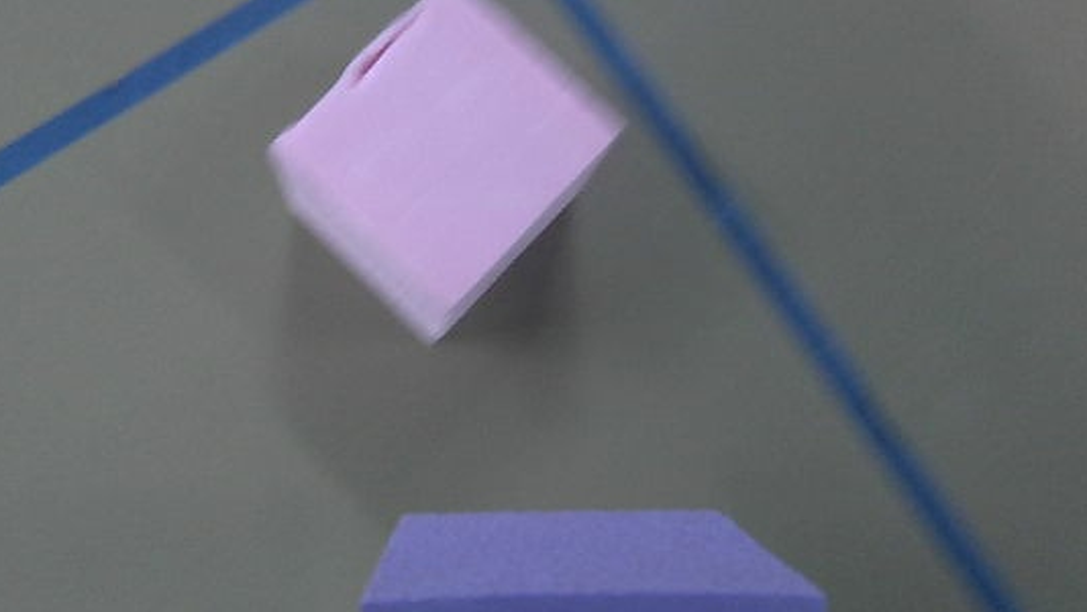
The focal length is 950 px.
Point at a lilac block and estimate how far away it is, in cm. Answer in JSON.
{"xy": [453, 139], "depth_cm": 23.0}
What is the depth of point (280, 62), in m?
0.292
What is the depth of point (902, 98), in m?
0.315
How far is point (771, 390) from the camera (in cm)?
29.2
